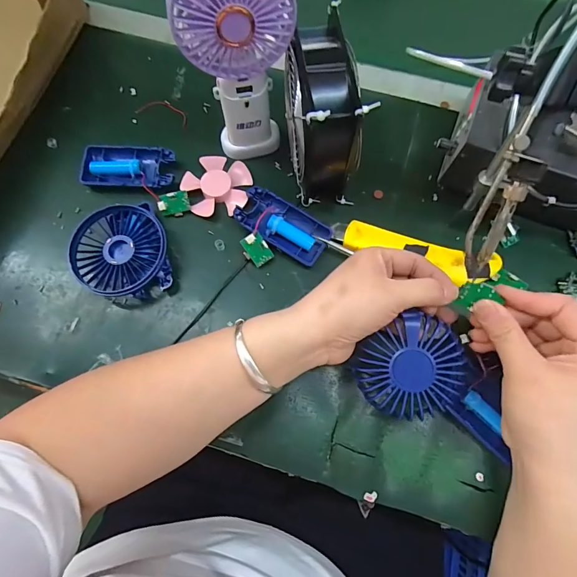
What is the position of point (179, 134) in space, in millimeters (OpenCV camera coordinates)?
(-121, -170, 395)

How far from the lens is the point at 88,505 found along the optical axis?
0.26 m

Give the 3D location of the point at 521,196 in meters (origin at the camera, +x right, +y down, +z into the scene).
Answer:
(0.148, -0.058, 0.227)

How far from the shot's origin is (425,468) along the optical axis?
0.30 meters

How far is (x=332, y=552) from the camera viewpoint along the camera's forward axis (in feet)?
1.47

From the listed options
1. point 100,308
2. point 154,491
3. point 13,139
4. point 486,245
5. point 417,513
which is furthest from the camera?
point 154,491

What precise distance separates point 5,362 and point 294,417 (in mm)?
266

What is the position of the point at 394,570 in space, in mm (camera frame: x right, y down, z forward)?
(130, 346, 438)

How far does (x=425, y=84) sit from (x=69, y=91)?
0.40 metres

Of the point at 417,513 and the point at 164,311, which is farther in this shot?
the point at 164,311

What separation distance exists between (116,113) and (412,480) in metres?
0.48

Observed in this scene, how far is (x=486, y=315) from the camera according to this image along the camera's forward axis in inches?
10.19

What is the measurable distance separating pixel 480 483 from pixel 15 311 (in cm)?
44.0

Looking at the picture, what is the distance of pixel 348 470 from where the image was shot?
0.969 feet

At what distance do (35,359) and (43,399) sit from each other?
7.7cm

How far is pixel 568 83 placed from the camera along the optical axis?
0.636 ft

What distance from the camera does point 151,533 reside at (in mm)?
360

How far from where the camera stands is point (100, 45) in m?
0.43

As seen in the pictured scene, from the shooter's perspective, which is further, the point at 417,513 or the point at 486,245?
the point at 417,513

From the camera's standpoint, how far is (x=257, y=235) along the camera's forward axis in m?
0.34

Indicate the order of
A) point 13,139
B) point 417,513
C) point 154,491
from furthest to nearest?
1. point 154,491
2. point 13,139
3. point 417,513

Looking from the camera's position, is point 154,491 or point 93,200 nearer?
point 93,200

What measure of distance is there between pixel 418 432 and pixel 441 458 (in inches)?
1.04
